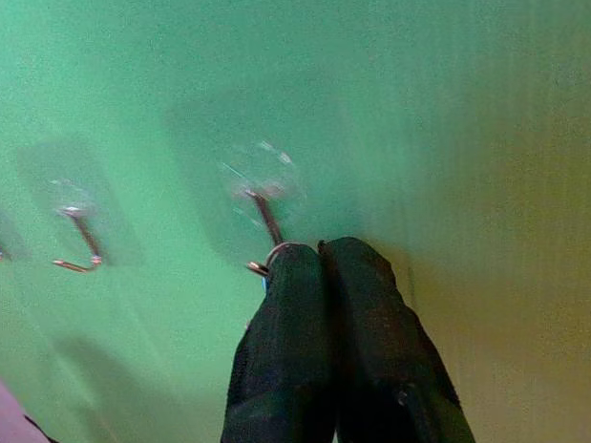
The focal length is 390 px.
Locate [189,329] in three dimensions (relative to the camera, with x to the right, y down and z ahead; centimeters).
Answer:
(-4.3, 4.4, 15.6)

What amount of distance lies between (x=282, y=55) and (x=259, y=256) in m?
0.058

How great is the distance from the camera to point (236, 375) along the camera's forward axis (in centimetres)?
6.7

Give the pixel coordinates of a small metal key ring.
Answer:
[276, 252]

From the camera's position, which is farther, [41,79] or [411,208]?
[41,79]

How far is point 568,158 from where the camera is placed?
0.071 m

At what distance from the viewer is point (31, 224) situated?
16.3cm

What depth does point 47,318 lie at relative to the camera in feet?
0.725

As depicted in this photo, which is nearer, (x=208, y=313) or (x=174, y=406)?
(x=208, y=313)

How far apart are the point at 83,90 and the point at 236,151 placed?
1.98 inches

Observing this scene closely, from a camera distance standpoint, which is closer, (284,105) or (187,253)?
(284,105)

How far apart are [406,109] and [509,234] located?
0.035 meters

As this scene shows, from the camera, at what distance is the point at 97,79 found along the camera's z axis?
0.105 m

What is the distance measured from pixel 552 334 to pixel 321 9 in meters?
0.090

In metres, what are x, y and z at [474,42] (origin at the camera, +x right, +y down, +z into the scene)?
(0.031, -0.031, 0.066)

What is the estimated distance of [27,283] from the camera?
20.3 cm

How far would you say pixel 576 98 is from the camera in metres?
0.065

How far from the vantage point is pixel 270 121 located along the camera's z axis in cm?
9.0
